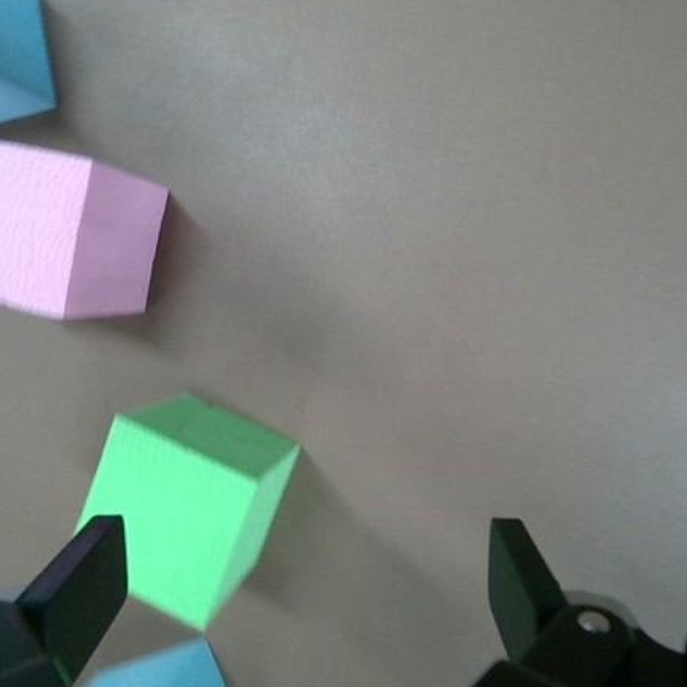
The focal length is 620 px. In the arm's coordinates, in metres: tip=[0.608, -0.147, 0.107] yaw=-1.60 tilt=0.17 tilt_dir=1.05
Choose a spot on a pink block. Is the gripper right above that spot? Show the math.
Pink block: pixel (45, 231)
Spot straight below the gripper: (361, 456)
Gap right in the picture ≈ -0.109 m
Gap up in the picture ≈ 0.096 m
Picture right, in the arm's axes = (cos(yaw), sin(yaw)) = (cos(-1.60), sin(-1.60)) = (-0.029, -1.000)
Picture up, in the arm's axes = (-sin(yaw), cos(yaw)) = (1.000, -0.029)
Move = gap right * picture right + gap up * picture up = -0.109 * (-0.029, -1.000) + 0.096 * (1.000, -0.029) = (0.099, 0.106) m
Goal = tip + move = (0.608, -0.147) + (0.099, 0.106) = (0.707, -0.041) m
Distance to move = sqrt(0.099^2 + 0.106^2) = 0.145 m
Lined up (within 0.02 m)? 0.145 >= 0.02, so no
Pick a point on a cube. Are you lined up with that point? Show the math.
Cube: pixel (193, 475)
Spot straight below the gripper: (361, 456)
Gap right in the picture ≈ -0.053 m
Gap up in the picture ≈ 0.005 m (measured in the arm's xy plane; from this camera angle, the point appears below the landing spot)
Picture right, in the arm's axes = (cos(yaw), sin(yaw)) = (cos(-1.60), sin(-1.60)) = (-0.029, -1.000)
Picture up, in the arm's axes = (-sin(yaw), cos(yaw)) = (1.000, -0.029)
Move = gap right * picture right + gap up * picture up = -0.053 * (-0.029, -1.000) + 0.005 * (1.000, -0.029) = (0.007, 0.053) m
Goal = tip + move = (0.608, -0.147) + (0.007, 0.053) = (0.615, -0.094) m
Distance to move = sqrt(0.007^2 + 0.053^2) = 0.053 m
Lined up (within 0.02 m)? 0.053 >= 0.02, so no
